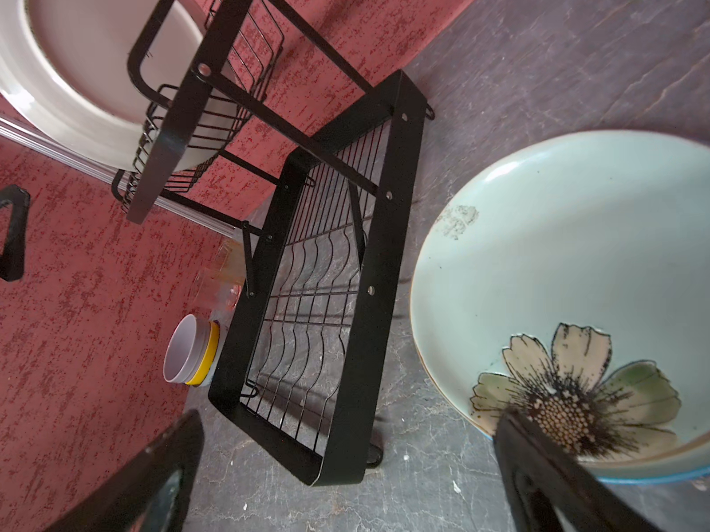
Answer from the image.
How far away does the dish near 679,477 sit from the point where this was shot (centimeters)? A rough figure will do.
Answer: 14 cm
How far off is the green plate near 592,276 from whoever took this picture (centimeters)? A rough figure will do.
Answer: 20 cm
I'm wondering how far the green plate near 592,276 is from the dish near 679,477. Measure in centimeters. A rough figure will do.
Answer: 10 cm
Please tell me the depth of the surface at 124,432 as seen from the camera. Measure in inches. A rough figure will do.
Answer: 27 in
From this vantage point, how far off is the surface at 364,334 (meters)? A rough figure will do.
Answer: 0.27 m
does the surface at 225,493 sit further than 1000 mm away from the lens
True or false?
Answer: false
